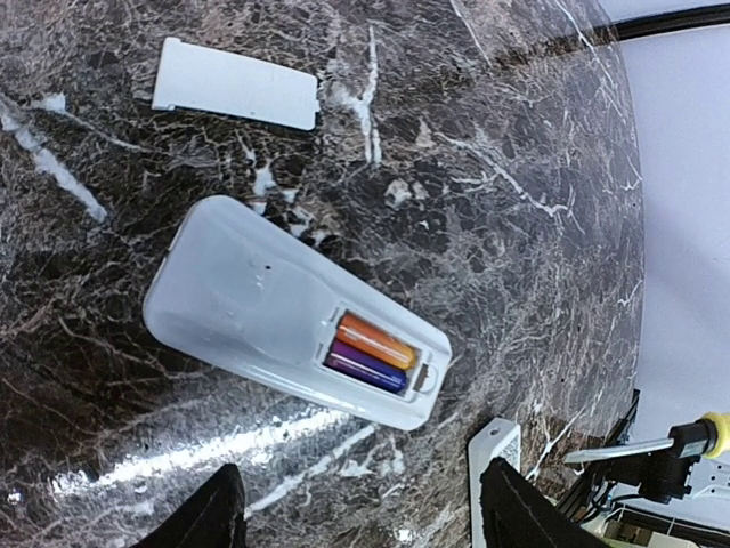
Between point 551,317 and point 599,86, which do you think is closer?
point 551,317

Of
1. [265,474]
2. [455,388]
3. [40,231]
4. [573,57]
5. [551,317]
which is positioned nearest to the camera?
[40,231]

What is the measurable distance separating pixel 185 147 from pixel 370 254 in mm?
87

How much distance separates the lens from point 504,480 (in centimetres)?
7.8

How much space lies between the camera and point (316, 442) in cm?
15.5

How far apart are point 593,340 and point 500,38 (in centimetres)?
31.8

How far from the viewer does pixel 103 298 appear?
0.340ft

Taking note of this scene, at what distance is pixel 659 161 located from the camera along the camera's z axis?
538 millimetres

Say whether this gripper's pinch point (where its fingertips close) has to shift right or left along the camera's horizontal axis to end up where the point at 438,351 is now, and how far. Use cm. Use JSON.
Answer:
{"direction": "right", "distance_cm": 3.4}

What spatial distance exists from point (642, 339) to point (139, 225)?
2.574ft

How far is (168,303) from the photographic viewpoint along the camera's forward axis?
0.334ft

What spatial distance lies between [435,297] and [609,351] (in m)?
0.373

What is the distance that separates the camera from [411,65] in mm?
179

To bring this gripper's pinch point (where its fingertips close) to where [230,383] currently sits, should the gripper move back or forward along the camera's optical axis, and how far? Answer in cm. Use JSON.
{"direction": "forward", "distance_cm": 3.9}

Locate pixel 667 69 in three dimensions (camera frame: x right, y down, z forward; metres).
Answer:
(0.603, -0.397, 0.512)

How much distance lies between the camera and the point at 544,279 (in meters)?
0.276

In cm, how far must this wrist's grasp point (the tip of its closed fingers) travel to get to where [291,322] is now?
5.4

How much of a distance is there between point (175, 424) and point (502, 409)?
213 millimetres

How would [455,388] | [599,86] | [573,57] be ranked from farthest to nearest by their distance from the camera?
1. [599,86]
2. [573,57]
3. [455,388]

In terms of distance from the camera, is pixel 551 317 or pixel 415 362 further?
pixel 551 317

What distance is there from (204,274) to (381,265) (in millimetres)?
85

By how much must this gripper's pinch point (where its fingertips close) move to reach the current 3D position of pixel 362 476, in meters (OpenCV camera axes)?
(0.001, 0.043, 0.079)

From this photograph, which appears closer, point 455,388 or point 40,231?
point 40,231

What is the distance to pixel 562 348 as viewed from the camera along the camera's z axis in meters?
0.310

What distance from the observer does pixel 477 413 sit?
0.750 ft

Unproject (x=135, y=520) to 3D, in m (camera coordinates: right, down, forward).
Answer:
(-0.080, 0.088, 0.107)

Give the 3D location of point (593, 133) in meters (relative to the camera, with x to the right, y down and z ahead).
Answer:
(0.263, -0.157, 0.357)
